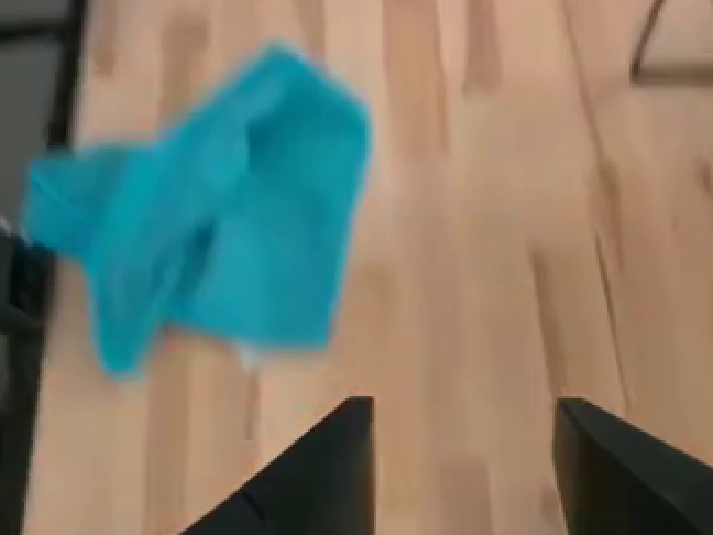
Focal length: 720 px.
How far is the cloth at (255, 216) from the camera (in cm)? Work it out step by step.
Physical span ~ 19.9 cm
Edge pixels: (91, 296), (367, 163)
Span in pixels = sqrt((367 - 91)**2 + (296 - 163)**2) = 306 px
Depth = focal length * physical span / span in pixels = 720 * 19.9 / 306 = 46.8 cm
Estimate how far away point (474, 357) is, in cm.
44.9
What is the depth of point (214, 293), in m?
0.458
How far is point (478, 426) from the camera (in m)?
0.434
